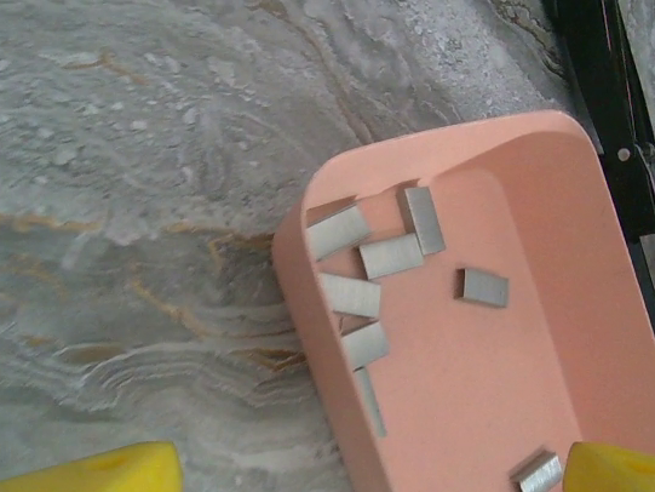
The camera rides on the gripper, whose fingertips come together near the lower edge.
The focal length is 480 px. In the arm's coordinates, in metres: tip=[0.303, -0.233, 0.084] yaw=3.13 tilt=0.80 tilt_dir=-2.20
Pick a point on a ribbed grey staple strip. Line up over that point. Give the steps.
Ribbed grey staple strip: at (339, 230)
Where the gripper would land: (263, 434)
Error right in the image ~ 0.024 m
Error up in the image ~ 0.069 m
Image right, in the arm's axes = (cos(yaw), sin(yaw)) = (cos(3.13), sin(3.13)) = (-1.000, 0.012)
Image up, in the arm's axes = (-sin(yaw), cos(yaw)) = (-0.012, -1.000)
Move = error right * image right + error up * image up = 0.024 * (-1.000, 0.012) + 0.069 * (-0.012, -1.000) = (-0.025, -0.069) m
New position = tip + move = (0.303, -0.233) + (-0.025, -0.069) = (0.278, -0.302) m
Distance to move = sqrt((-0.025)**2 + (-0.069)**2) = 0.073 m
Lined up to begin with (within 0.02 m)? 0.073 >= 0.02, so no
